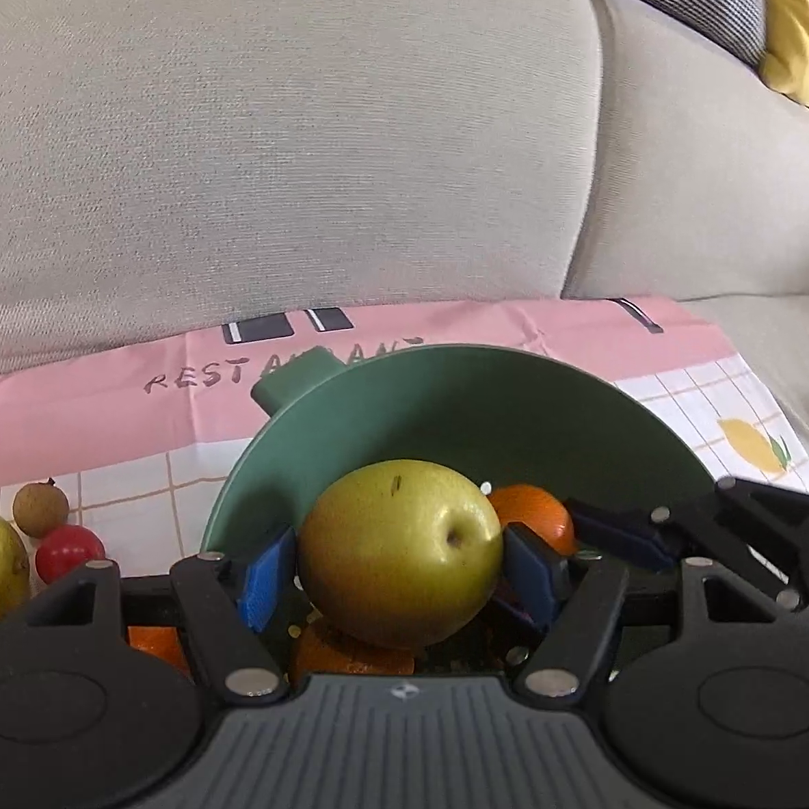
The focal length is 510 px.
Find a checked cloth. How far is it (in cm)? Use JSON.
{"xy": [128, 449], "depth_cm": 22.4}
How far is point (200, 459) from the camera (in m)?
0.227
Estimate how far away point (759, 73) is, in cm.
39.8
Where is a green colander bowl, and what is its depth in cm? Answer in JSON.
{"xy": [470, 394], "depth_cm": 20.6}
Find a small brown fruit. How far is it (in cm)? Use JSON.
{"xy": [40, 509], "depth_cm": 17.6}
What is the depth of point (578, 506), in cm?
18.2
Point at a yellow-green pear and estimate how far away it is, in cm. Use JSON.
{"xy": [401, 553], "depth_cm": 12.0}
